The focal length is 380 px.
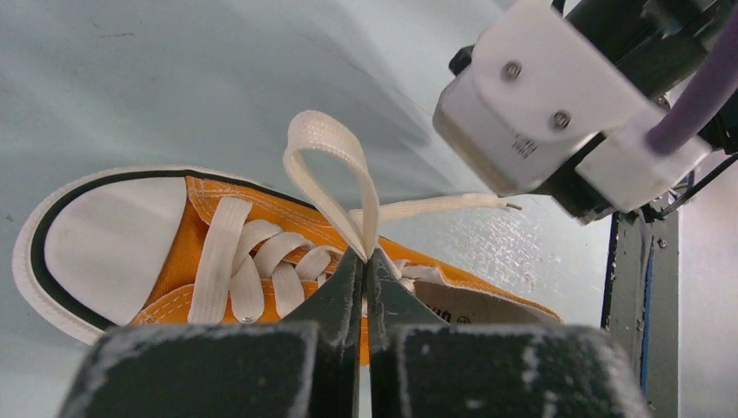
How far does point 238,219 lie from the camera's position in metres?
0.15

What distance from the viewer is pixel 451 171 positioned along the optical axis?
11.52 inches

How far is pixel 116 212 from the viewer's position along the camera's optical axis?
0.14 m

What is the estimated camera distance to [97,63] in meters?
0.18

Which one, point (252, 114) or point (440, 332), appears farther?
point (252, 114)

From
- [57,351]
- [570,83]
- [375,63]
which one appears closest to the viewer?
[570,83]

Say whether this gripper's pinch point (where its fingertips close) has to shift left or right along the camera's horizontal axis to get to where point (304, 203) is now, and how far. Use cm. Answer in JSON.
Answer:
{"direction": "left", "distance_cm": 3.2}

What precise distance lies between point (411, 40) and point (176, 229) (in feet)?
0.79

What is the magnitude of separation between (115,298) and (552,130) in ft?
0.51

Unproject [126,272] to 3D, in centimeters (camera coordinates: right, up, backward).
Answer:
(-8.9, -2.3, -13.5)

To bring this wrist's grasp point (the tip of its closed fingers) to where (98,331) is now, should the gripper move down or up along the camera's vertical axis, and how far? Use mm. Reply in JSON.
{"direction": "down", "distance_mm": 26}

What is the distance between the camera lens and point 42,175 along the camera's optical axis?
16.4cm

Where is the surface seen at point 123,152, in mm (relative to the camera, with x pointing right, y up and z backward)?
(-122, 28, -182)

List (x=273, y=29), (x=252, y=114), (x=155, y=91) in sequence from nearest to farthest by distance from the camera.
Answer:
(x=155, y=91) → (x=252, y=114) → (x=273, y=29)

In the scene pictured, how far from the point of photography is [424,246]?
0.863 feet

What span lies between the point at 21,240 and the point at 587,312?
1.286 ft

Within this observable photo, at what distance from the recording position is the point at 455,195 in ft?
0.95

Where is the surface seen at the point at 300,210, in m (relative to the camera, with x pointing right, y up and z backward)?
(-0.035, 0.000, -0.185)

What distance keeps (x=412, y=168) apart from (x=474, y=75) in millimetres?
166

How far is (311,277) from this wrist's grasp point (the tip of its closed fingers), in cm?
2.7

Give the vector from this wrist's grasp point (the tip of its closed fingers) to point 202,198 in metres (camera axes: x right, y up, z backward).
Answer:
(-0.069, 0.023, -0.008)

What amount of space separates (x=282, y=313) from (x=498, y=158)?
102 millimetres

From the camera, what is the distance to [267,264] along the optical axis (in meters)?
0.15

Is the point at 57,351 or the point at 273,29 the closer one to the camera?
the point at 57,351

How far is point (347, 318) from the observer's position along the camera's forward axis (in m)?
0.08

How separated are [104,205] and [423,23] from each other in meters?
0.28

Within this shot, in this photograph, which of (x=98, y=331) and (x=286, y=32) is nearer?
(x=98, y=331)
